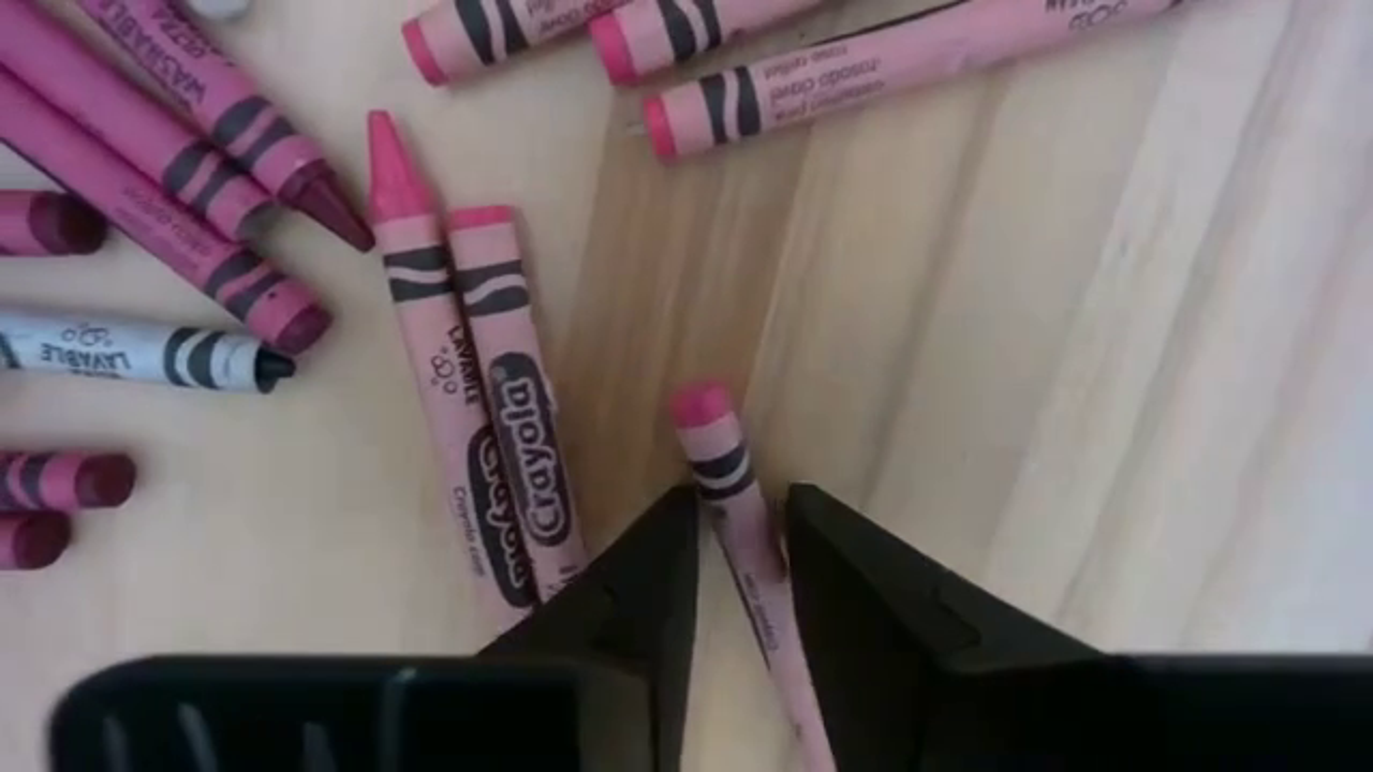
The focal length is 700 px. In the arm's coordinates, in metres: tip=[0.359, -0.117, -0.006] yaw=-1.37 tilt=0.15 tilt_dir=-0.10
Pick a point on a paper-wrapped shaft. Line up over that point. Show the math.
Paper-wrapped shaft: pixel (739, 535)
Going straight down, the gripper lands at: (752, 509)
Error right in the image ≈ -0.002 m
Error up in the image ≈ -0.002 m
Image right, in the arm's axes = (cos(yaw), sin(yaw)) = (cos(-1.37), sin(-1.37)) = (0.199, -0.980)
Image up, in the arm's axes = (-sin(yaw), cos(yaw)) = (0.980, 0.199)
Move = error right × image right + error up × image up = -0.002 × (0.199, -0.980) + (-0.002) × (0.980, 0.199) = (-0.002, 0.002) m
Target = tip + move = (0.359, -0.117) + (-0.002, 0.002) = (0.357, -0.115) m
Length of the move = √((-0.002)² + 0.002²) = 0.003 m
Lined up already (within 0.02 m)? 0.003 < 0.02, so yes
